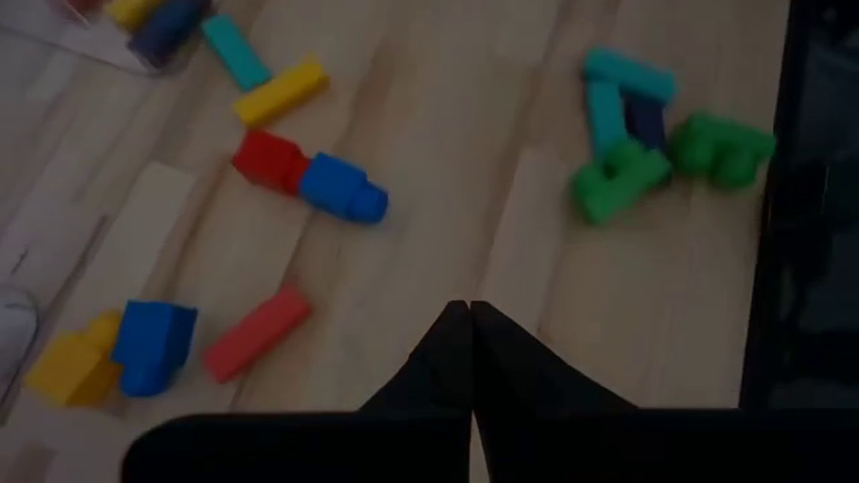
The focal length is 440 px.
To bring the chunky green block at <612, 181> to the red block at <266, 324>, should the robot move it toward the left or the right side of the image? -> left
width of the chunky green block at <612, 181> more than 5.4 centimeters? -> no
Versus the yellow block at <293, 86>, is the chunky green block at <612, 181> further right or further left in the image? -> right
Moving the red block at <266, 324> toward the yellow block at <293, 86>: up or down, as seen in the picture? -> up
The cyan block at <651, 82> is the destination. Which way should the yellow block at <293, 86> be pushed: left or right? -> right
To get to the chunky green block at <612, 181>, does the cyan block at <651, 82> need to travel up or down in the frame? -> down
